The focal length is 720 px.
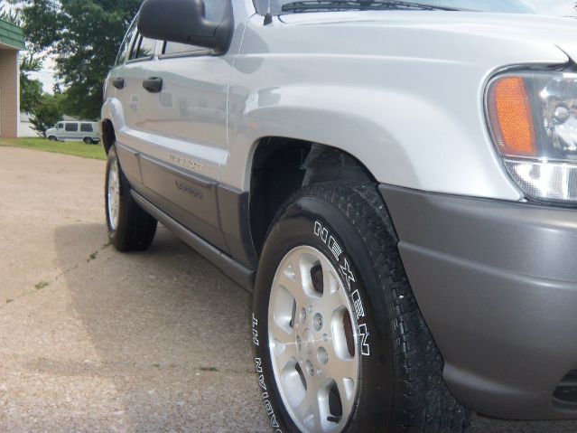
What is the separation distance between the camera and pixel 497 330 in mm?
1711

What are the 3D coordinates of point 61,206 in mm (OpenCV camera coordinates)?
(-2477, -108, 7897)

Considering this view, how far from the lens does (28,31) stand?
38.4 meters

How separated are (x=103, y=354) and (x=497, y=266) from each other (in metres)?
2.28

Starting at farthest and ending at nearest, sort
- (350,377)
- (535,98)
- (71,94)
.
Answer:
(71,94), (350,377), (535,98)

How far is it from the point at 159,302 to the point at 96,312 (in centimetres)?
41

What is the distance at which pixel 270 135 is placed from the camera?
8.33 feet

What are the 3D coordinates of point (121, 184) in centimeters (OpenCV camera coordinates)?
(-122, -23, 526)

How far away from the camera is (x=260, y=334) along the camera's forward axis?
102 inches

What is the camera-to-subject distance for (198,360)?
134 inches

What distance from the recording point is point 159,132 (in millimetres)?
3927

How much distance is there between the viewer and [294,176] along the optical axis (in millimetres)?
2912

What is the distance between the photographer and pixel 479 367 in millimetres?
1807

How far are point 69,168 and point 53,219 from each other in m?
6.43

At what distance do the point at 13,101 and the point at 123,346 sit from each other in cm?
2551

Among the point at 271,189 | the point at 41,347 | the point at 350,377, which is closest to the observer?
the point at 350,377

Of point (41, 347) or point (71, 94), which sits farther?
point (71, 94)

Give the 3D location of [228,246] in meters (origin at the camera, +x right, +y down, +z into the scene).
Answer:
(-0.26, 0.13, 3.11)

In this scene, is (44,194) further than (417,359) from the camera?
Yes

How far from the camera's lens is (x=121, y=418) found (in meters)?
2.77

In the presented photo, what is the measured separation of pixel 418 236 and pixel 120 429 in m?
1.46

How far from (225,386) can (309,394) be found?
824 millimetres
